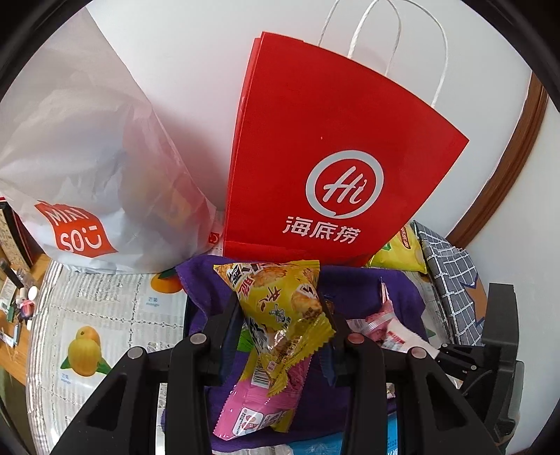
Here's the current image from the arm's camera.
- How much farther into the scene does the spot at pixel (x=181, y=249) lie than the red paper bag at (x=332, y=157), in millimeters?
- 59 mm.
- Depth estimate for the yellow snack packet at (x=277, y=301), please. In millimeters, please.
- 89 mm.
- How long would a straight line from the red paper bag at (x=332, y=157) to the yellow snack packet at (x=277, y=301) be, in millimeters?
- 141 mm.
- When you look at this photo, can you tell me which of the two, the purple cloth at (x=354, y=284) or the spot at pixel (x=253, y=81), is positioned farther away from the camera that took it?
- The purple cloth at (x=354, y=284).
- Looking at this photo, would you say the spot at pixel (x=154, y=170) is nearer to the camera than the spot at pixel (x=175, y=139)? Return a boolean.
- True
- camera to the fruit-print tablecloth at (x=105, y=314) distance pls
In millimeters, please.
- 190 mm.
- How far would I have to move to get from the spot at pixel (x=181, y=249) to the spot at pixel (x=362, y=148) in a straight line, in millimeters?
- 219 mm.
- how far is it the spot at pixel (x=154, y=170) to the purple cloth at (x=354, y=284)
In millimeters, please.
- 293 mm.
